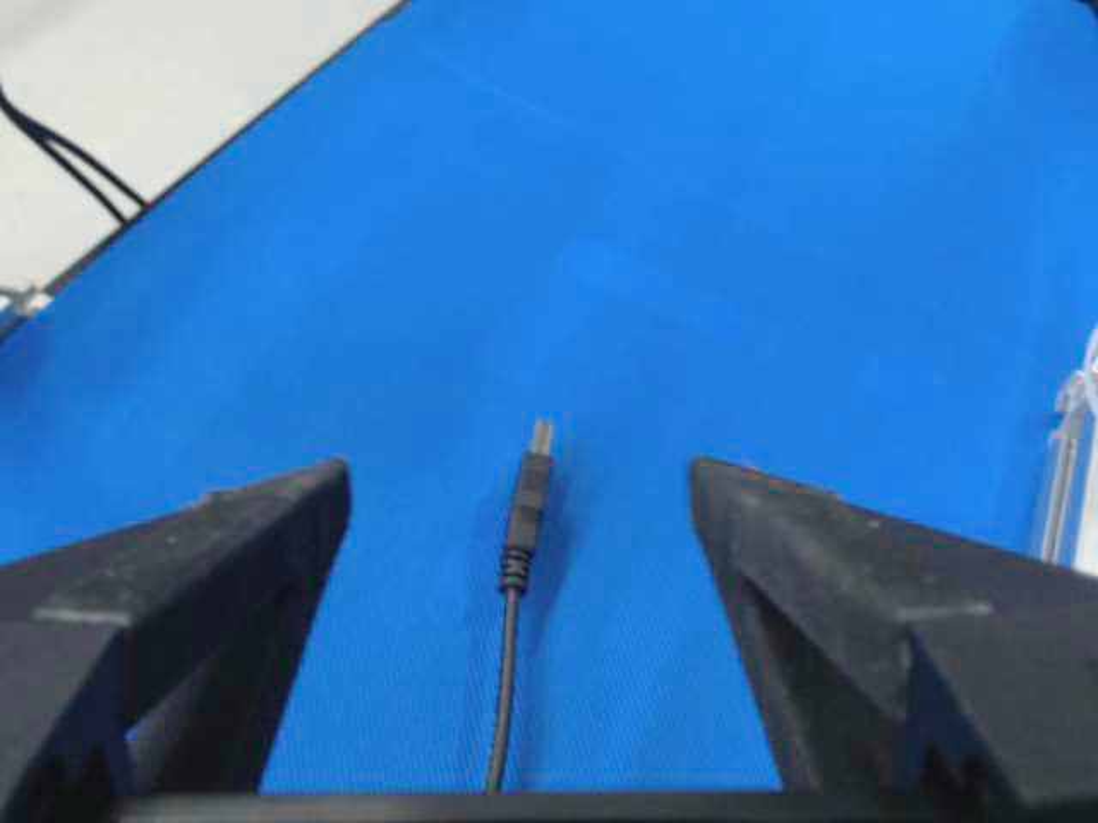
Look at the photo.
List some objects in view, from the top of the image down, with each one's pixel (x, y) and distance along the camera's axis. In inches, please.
- black cable with connector: [529, 501], 10.5 in
- clear plastic object: [1066, 528], 11.1 in

